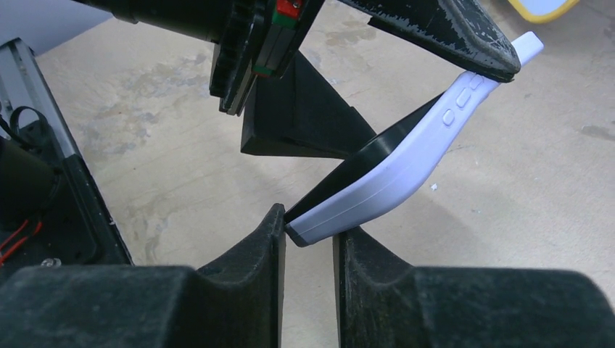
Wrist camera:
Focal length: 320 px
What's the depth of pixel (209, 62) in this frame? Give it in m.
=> 0.372 m
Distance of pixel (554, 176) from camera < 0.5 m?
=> yes
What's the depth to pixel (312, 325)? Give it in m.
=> 0.221 m
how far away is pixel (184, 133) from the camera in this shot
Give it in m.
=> 0.323 m
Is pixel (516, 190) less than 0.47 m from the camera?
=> yes
